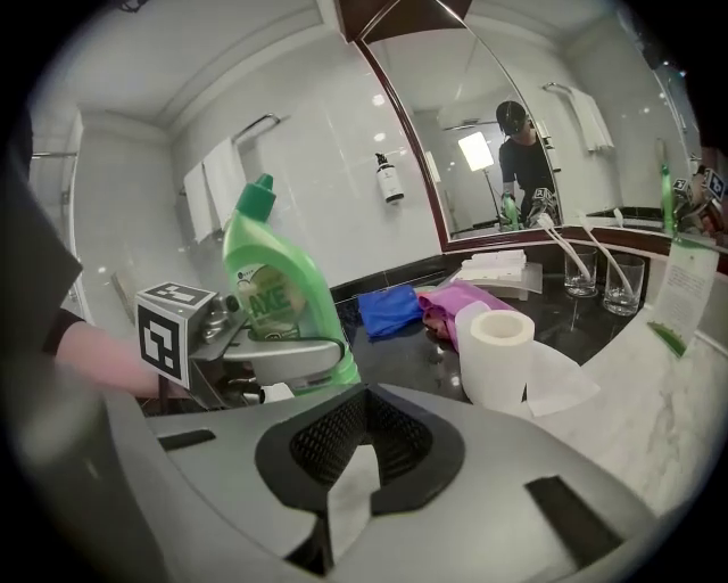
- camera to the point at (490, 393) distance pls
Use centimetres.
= 14.1
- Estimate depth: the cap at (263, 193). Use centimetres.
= 12.2
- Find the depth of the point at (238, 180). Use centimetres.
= 49.4
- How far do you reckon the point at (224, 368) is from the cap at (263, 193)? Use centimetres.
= 14.7
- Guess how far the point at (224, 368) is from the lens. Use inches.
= 4.2
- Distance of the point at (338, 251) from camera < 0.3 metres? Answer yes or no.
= no
